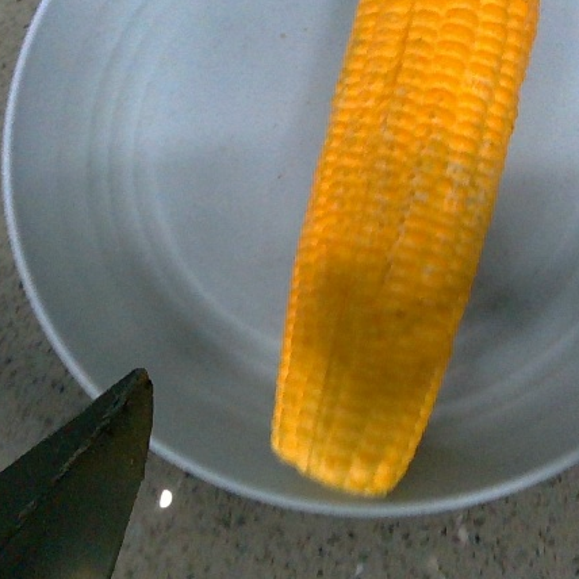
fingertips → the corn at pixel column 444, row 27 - 8.7 cm.
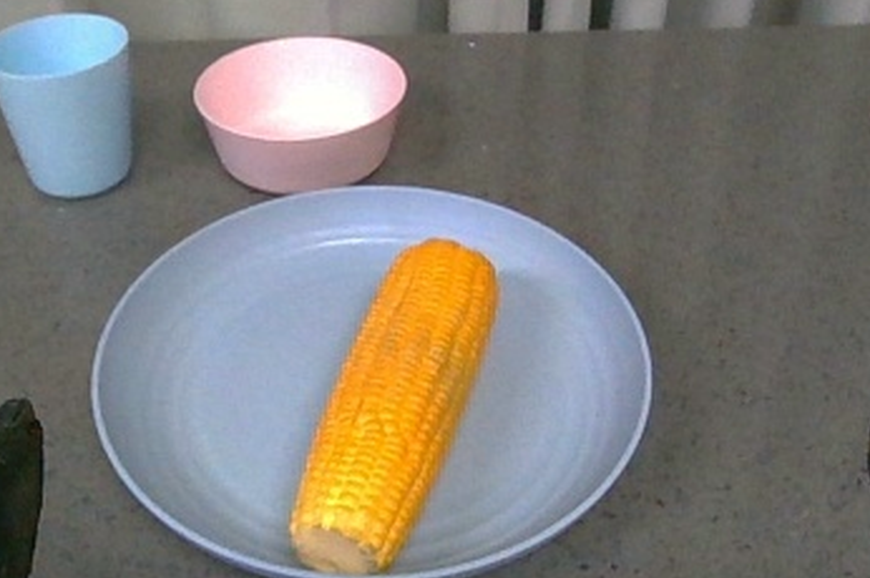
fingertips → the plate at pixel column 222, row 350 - 34.5 cm.
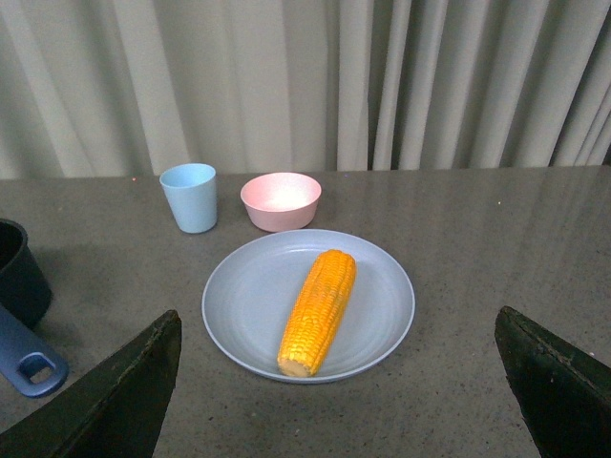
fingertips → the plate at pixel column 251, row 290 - 34.5 cm.
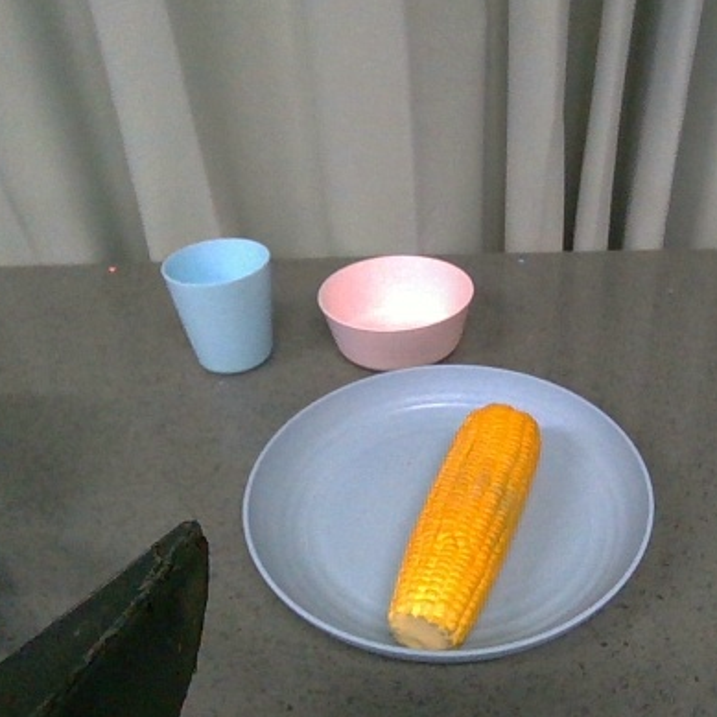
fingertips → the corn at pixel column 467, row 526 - 25.8 cm.
